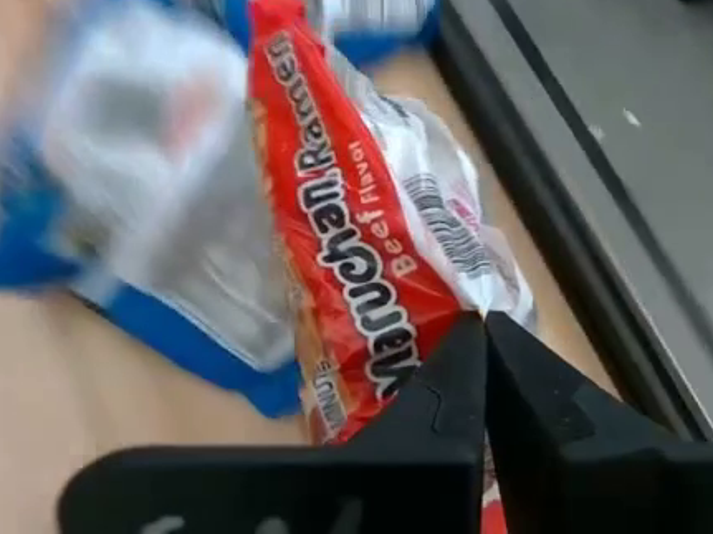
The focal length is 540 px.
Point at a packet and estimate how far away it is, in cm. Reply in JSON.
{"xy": [133, 217], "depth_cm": 15.8}
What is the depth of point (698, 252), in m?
1.593
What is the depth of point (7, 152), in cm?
16.4
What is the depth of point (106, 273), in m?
0.159
